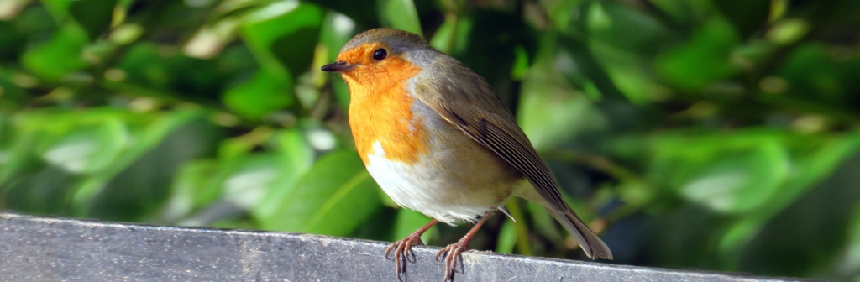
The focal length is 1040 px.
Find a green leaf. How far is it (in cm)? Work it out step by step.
Location: (328, 198)
Edge pixels: (264, 227), (369, 176)
Size in the image = sqrt((369 - 264)^2 + (227 - 176)^2) = 117 px
True size ≈ 5.3 cm
Distance from the camera = focal length * true size / size in the image = 1040 * 5.3 / 117 = 47.1 cm
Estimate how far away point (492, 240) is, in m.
0.511
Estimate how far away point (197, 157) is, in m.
0.540
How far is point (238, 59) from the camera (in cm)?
56.5
